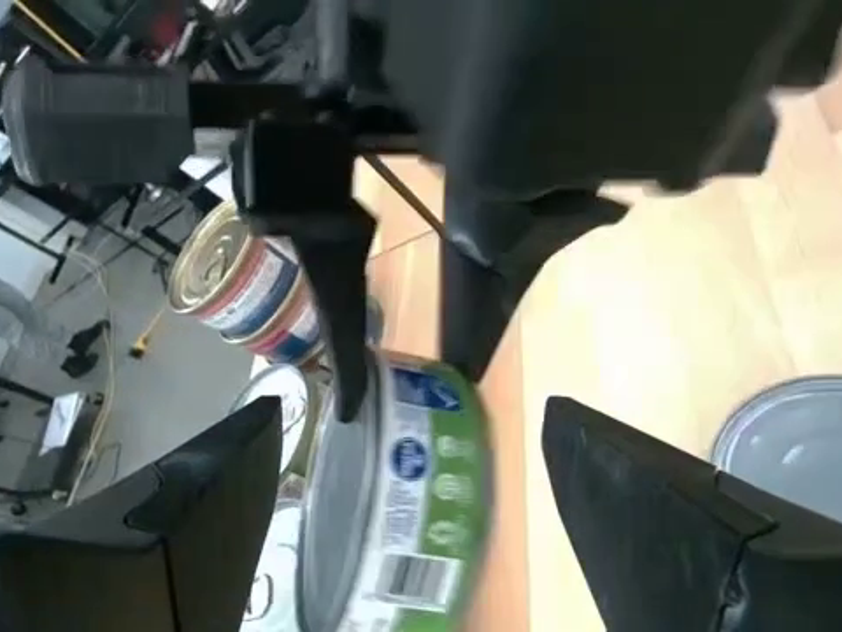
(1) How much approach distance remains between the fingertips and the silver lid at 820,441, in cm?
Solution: 9.7 cm
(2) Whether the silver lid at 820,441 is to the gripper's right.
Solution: yes
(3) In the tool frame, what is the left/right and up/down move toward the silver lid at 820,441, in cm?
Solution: right by 16.9 cm; down by 6.5 cm
